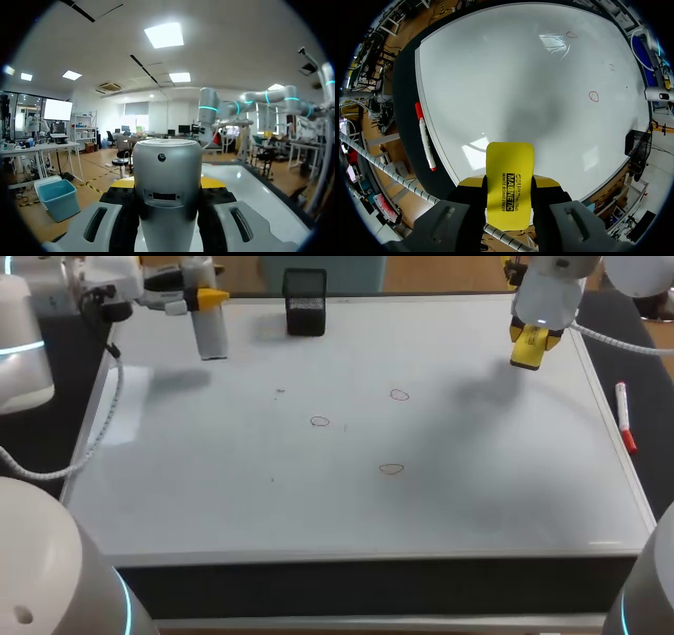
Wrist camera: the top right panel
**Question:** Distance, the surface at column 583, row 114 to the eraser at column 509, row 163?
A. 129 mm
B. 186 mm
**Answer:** B

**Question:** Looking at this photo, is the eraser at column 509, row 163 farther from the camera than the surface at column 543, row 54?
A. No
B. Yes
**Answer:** A

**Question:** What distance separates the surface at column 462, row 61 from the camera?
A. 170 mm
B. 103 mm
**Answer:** A

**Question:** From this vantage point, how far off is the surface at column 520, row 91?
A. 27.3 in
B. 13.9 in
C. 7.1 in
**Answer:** C

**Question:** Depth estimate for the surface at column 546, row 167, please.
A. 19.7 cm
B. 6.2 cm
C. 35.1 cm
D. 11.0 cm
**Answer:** A

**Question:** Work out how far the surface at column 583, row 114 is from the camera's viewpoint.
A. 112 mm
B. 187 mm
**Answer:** B

